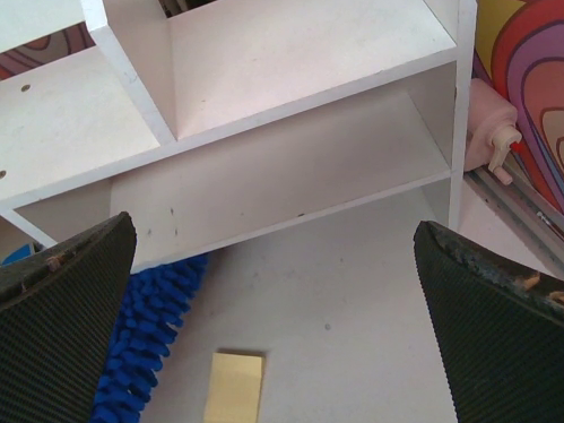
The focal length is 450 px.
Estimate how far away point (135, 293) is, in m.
0.391
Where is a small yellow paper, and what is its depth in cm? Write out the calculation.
Location: (236, 377)
Edge pixels: (208, 396), (258, 402)
Size in the image = √((258 - 208)² + (402 - 396)²) = 50 px
Real size ≈ 4.9 cm
Depth = focal length × real size / size in the image = 450 × 4.9 / 50 = 44.1 cm
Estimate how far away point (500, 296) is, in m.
0.093
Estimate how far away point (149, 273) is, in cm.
40.5
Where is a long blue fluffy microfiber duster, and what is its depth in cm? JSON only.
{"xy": [158, 294], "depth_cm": 40.1}
